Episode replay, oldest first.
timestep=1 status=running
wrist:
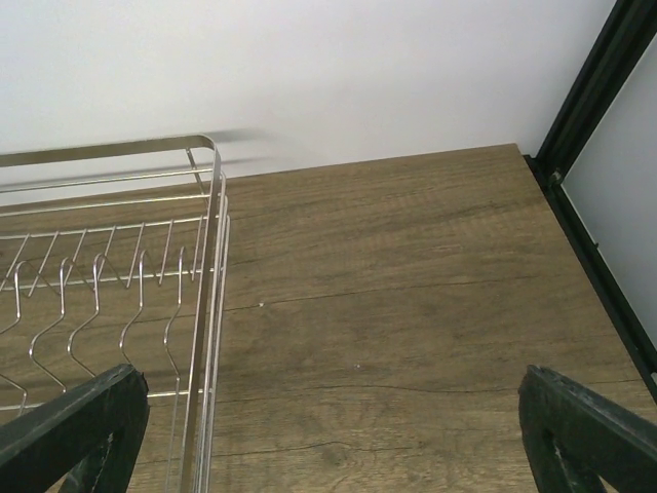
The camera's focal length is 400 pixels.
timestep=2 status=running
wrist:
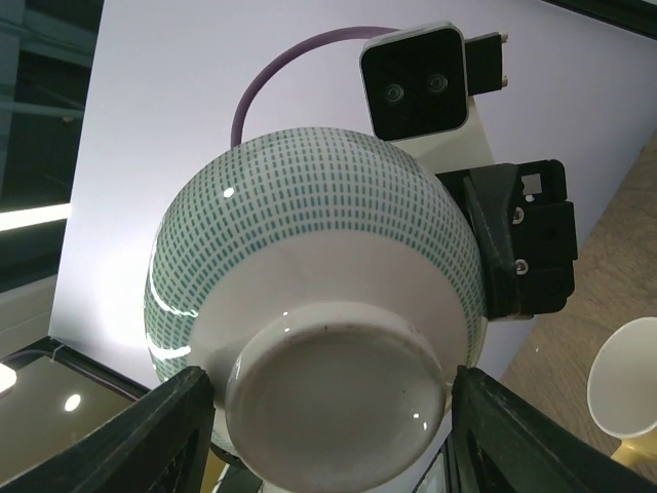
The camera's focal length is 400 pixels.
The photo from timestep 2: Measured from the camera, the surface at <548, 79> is 617 mm away.
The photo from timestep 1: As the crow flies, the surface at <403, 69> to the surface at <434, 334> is 244 mm.
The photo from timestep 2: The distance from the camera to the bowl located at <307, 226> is 92 mm.
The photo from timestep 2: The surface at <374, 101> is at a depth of 175 mm.
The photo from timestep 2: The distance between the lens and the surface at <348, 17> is 660 mm.
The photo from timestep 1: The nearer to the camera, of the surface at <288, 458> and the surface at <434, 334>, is the surface at <288, 458>.
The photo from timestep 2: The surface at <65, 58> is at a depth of 2446 mm.
